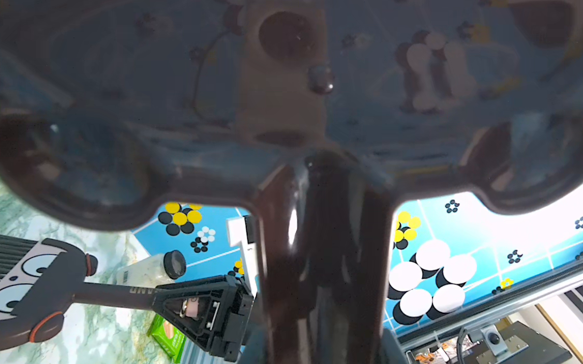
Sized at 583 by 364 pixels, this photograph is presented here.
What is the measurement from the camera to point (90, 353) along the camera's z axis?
529 mm

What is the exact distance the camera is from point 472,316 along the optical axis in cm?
78.6

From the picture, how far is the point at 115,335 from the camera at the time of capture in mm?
577

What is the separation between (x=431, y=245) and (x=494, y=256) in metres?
0.150

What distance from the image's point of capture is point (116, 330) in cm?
58.3

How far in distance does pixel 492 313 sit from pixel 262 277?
2.866 feet

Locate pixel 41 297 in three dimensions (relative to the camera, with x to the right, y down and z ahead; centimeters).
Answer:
(-23.4, 10.0, 36.3)

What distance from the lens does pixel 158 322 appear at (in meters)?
0.656

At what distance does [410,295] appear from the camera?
78.6 centimetres

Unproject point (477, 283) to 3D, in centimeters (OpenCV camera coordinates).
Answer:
(42.5, 21.3, 77.6)

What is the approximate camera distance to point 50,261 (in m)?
0.403

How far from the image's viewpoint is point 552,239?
2.371ft

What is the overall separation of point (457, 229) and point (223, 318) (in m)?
0.529

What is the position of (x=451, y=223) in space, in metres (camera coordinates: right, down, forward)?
(0.339, 0.080, 0.713)

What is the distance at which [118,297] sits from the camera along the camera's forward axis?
0.401 meters
